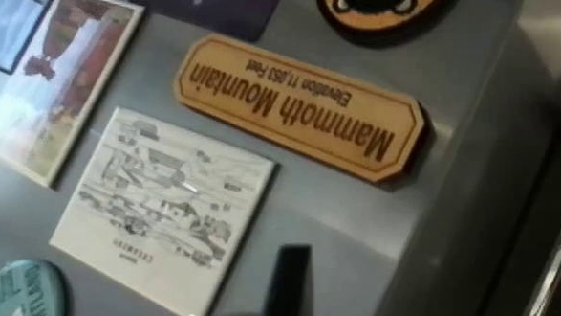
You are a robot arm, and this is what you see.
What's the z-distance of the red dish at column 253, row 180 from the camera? Can't see any red dish.
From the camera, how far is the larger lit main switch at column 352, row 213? Can't see any larger lit main switch.
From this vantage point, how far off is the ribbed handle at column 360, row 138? Can't see any ribbed handle.
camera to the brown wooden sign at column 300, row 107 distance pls 253mm.
